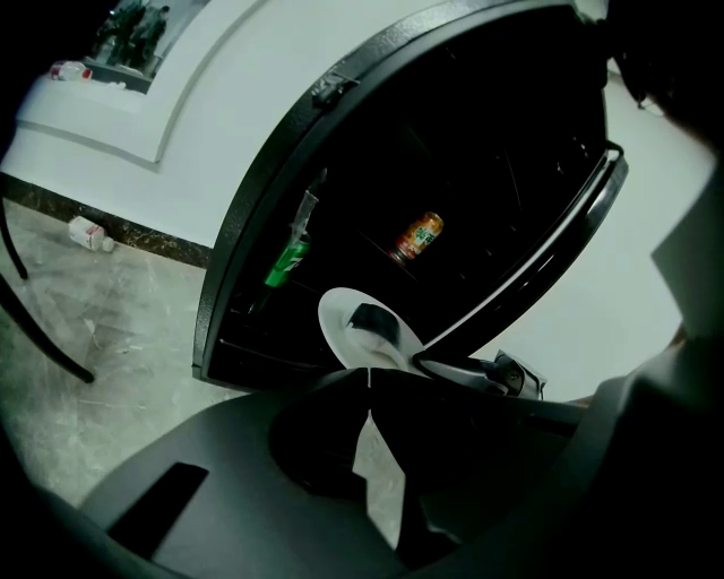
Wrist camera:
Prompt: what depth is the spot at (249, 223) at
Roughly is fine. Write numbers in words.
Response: one hundred fifteen millimetres

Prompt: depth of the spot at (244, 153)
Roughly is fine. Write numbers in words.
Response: two hundred seventy-seven millimetres

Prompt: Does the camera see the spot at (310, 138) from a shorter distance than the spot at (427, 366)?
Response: yes

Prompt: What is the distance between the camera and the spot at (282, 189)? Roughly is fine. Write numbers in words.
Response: one hundred seven millimetres

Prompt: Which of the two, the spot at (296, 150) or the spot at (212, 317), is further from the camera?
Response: the spot at (212, 317)

